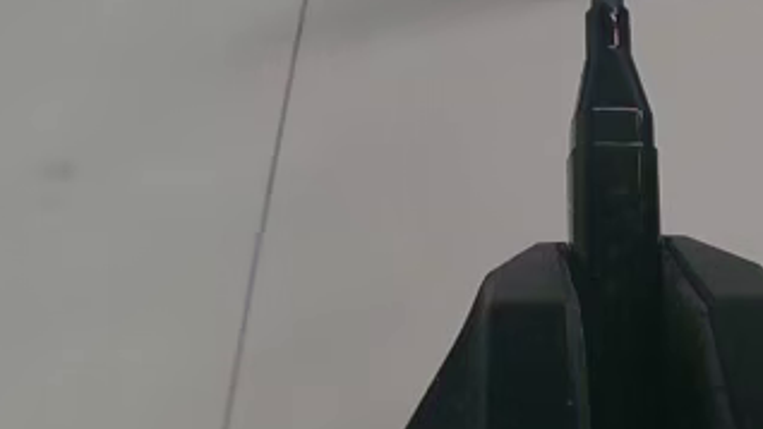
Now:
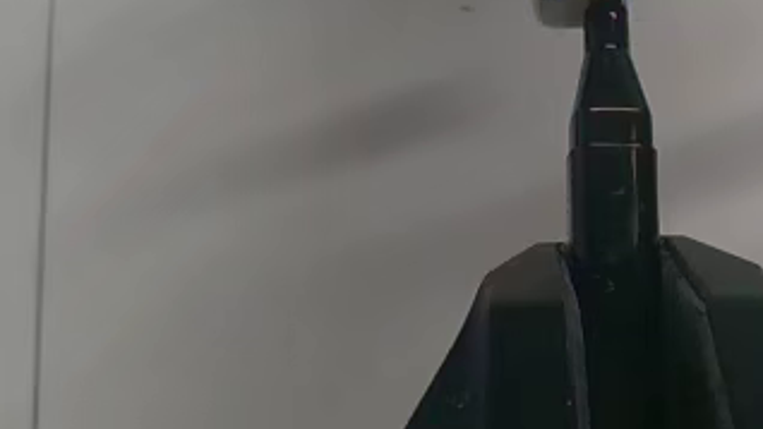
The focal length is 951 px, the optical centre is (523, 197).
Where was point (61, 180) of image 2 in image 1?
out of view
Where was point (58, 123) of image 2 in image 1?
out of view
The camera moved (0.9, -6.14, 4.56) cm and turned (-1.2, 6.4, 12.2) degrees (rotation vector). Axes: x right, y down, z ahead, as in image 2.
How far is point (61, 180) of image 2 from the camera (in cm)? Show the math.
Same point in image 1: out of view, so can't triangulate
Depth ≈ 26.1 cm
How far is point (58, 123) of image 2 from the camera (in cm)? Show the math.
Same point in image 1: out of view, so can't triangulate
Depth ≈ 27.0 cm
